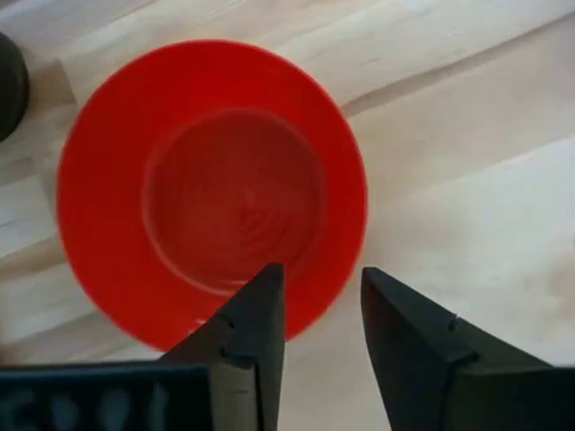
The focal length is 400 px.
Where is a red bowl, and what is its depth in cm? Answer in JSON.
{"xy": [211, 183], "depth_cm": 18.8}
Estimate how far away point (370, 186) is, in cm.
18.1
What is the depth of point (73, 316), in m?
0.203
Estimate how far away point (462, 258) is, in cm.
17.8
